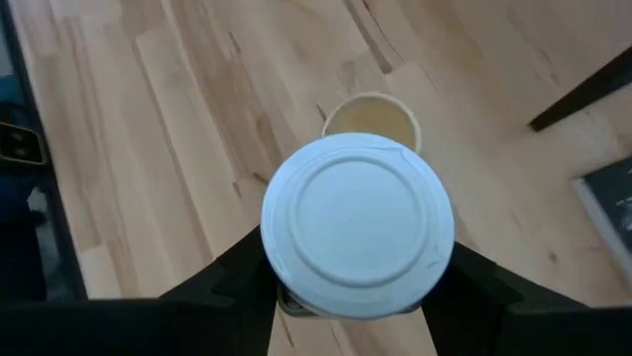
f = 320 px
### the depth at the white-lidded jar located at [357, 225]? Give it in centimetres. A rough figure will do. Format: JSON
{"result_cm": 7}

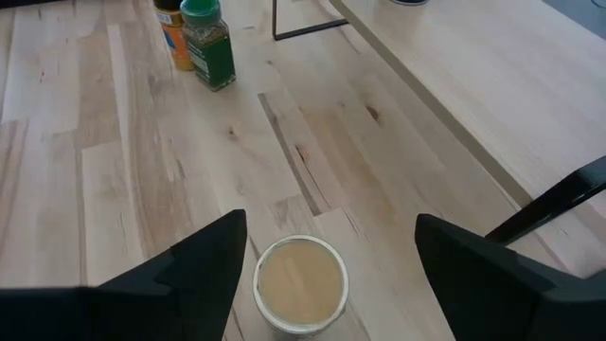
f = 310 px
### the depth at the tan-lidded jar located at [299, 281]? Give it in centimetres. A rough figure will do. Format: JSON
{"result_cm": 19}

